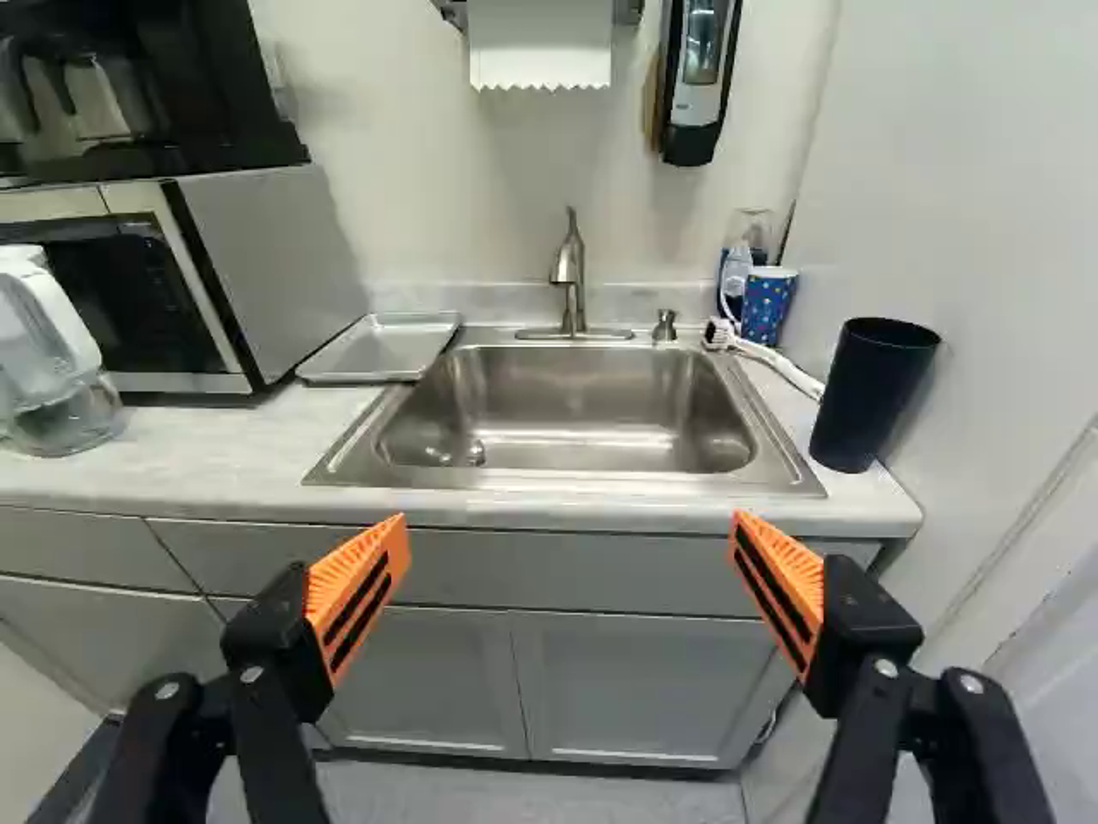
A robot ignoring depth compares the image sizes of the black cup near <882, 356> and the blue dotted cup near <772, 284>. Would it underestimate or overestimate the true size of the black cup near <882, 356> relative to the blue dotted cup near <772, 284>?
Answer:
overestimate
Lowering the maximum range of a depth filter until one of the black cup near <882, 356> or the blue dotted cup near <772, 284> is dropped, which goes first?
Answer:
the blue dotted cup
